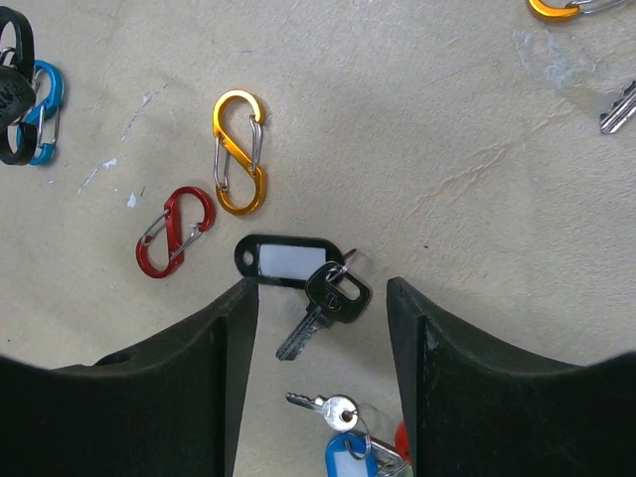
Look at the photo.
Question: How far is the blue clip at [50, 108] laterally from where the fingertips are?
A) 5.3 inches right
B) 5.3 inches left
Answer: B) 5.3 inches left

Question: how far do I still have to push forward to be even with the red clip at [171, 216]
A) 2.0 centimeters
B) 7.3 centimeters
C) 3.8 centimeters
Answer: C) 3.8 centimeters

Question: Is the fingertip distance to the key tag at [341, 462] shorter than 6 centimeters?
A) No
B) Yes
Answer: A) No

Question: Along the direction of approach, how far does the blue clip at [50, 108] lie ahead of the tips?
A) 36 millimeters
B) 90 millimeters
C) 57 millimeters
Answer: B) 90 millimeters

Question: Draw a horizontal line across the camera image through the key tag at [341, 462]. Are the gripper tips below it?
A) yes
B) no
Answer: B) no

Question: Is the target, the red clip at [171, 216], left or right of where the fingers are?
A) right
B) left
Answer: B) left

